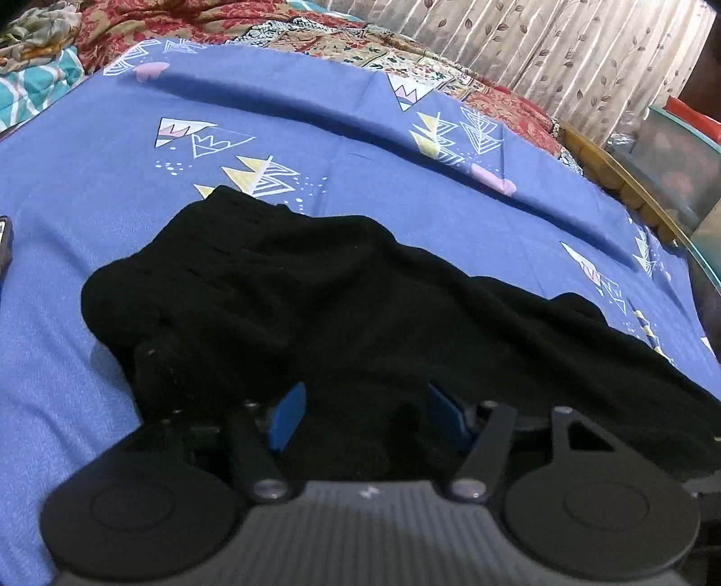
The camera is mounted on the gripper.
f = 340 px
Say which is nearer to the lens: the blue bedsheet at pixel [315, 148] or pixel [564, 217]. Going with the blue bedsheet at pixel [315, 148].
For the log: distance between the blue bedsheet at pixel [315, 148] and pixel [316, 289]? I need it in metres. Around 0.292 metres.
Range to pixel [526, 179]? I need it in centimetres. 51.3 centimetres, roughly.
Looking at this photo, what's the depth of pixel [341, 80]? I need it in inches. The camera is 18.3 inches from pixel [341, 80].
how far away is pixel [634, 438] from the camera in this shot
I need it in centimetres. That's 21.4 centimetres.
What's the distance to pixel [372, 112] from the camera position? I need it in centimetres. It's about 45.2 centimetres away.
